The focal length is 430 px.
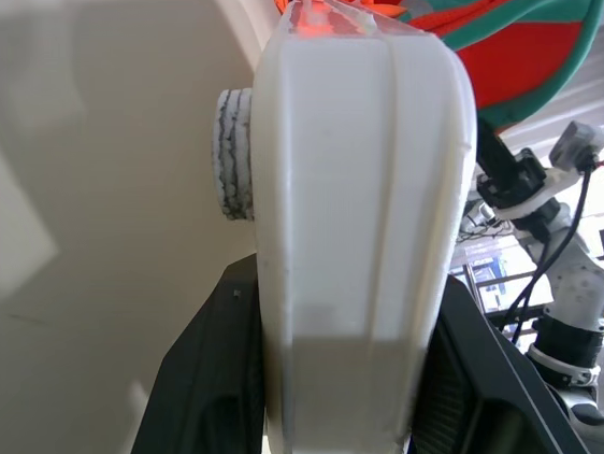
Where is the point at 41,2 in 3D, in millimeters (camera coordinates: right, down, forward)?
(-59, -51, 96)

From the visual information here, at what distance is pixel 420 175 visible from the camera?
0.059 meters

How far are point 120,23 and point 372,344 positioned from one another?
4.36 inches

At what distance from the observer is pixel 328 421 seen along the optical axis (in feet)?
0.234

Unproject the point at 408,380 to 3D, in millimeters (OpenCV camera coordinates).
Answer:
(17, 24, 66)

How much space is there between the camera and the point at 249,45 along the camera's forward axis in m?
0.215

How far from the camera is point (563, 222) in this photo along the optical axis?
16.08 inches

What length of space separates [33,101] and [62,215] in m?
0.025

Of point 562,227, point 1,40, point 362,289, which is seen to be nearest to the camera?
point 362,289

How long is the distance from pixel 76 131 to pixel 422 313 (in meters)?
0.086

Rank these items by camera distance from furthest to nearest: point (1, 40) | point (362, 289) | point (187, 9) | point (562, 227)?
point (562, 227) > point (187, 9) > point (1, 40) > point (362, 289)

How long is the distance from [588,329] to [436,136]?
1.501 feet

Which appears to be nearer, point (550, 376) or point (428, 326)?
point (428, 326)

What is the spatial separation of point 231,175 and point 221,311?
0.022 m

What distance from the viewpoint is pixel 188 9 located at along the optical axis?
0.158 metres

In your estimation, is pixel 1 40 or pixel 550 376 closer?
pixel 1 40

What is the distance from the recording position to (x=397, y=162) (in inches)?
2.30

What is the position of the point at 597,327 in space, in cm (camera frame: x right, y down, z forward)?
(29.0, 9.9, 41.3)

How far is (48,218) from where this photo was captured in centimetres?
8.6

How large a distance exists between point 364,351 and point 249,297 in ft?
0.069

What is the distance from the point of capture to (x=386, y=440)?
0.074 meters

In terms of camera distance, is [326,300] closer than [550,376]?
Yes

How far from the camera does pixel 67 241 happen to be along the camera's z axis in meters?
0.088
